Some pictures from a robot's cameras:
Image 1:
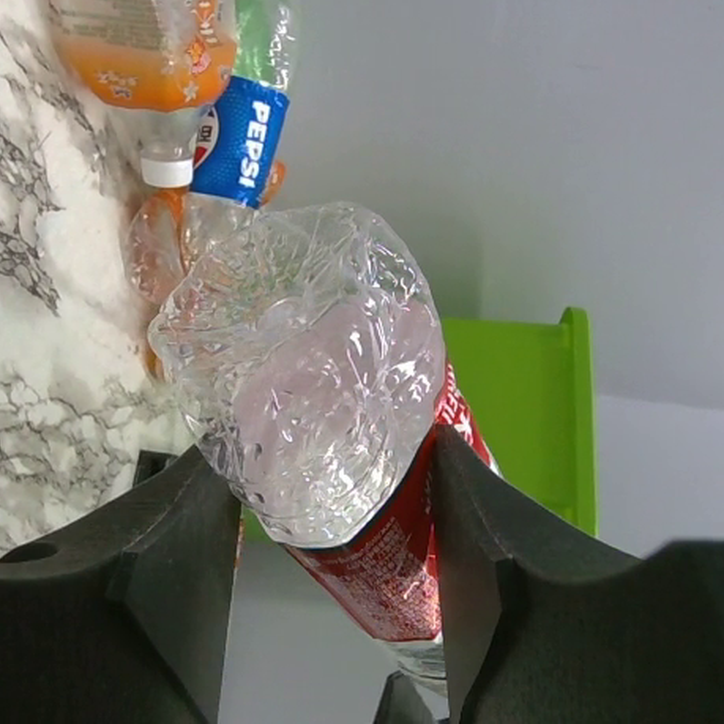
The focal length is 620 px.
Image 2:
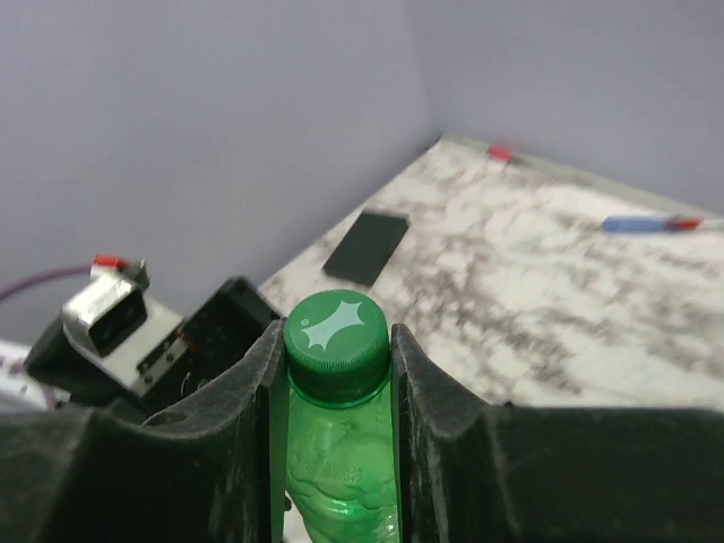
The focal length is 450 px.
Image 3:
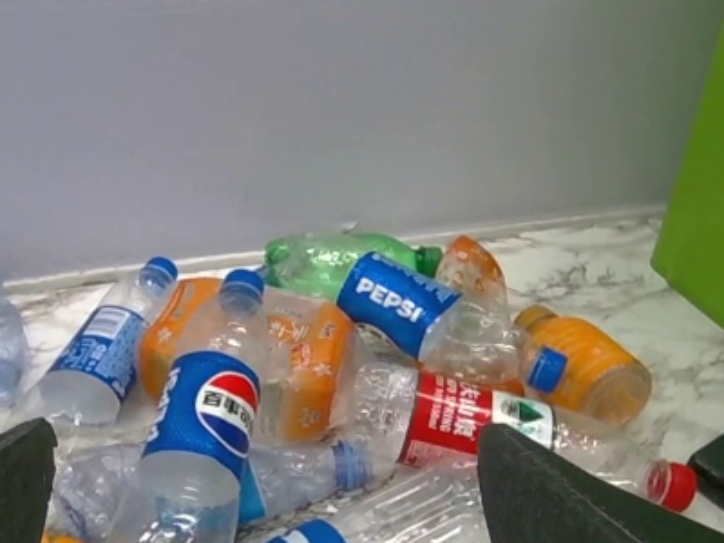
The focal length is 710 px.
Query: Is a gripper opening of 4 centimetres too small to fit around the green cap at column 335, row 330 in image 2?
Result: nope
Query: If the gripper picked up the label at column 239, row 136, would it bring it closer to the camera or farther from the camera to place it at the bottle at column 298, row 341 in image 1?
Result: closer
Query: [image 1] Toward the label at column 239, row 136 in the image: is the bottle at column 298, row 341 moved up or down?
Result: up
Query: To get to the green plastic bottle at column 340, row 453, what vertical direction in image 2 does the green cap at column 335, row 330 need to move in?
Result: down
